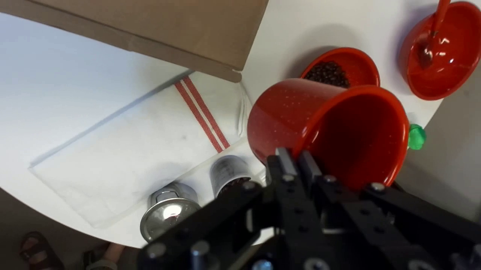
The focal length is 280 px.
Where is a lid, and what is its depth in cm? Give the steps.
Position in the image: (171, 210)
Edge pixels: (140, 231), (188, 199)
Size in pixels = √((188 − 140)² + (231 − 199)²) = 58 px
True size ≈ 9.2 cm
Distance = focal length × true size / size in pixels = 280 × 9.2 / 58 = 44.4 cm
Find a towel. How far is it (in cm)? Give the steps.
Position in the image: (117, 162)
Edge pixels: (61, 197), (244, 90)
Size in pixels = √((244 − 61)² + (197 − 90)²) = 212 px
True size ≈ 33.6 cm
Distance = focal length × true size / size in pixels = 280 × 33.6 / 212 = 44.4 cm
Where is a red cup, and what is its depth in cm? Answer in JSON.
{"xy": [346, 124], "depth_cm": 22.6}
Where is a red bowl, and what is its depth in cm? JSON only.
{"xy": [434, 81], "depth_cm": 52.5}
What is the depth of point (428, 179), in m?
1.257
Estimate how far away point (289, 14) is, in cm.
41.8
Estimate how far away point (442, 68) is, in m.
0.520
